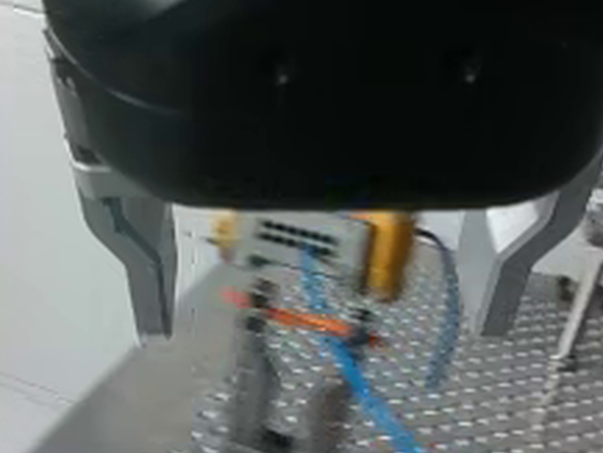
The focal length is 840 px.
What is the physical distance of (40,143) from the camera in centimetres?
138.3

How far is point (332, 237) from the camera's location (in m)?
0.27

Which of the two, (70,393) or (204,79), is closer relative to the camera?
(204,79)

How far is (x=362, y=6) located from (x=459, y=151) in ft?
0.07

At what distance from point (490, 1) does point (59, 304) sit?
58.43 inches

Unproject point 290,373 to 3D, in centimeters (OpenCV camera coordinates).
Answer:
(-0.7, 8.8, 50.3)

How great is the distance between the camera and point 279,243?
280mm

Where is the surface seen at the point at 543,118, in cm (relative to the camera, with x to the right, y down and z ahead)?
(2.5, -1.1, 8.8)

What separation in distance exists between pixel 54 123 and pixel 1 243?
0.848ft

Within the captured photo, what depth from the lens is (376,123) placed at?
0.285 feet

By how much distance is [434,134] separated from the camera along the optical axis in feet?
0.29

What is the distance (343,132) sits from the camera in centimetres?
8.7

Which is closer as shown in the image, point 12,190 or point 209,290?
point 209,290

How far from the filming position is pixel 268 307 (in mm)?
218

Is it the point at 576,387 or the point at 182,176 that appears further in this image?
the point at 576,387

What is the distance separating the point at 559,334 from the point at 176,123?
58.0 centimetres

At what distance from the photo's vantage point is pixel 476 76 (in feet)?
0.27
